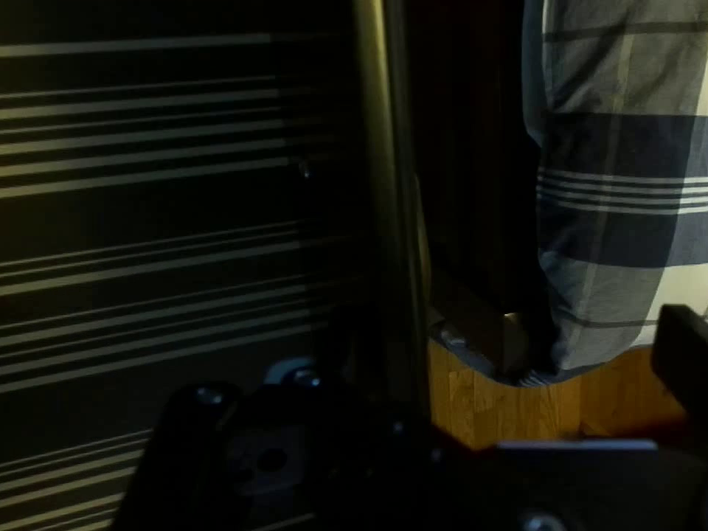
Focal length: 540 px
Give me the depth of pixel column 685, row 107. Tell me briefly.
Depth: 49.7 centimetres.

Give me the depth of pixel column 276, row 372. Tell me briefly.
Depth: 29.0 centimetres.

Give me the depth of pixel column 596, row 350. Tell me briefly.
Depth: 63.1 centimetres.

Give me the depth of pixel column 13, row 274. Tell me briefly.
Depth: 25.2 centimetres.

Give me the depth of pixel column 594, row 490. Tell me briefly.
Depth: 8.3 centimetres.

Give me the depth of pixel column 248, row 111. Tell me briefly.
Depth: 25.3 centimetres.

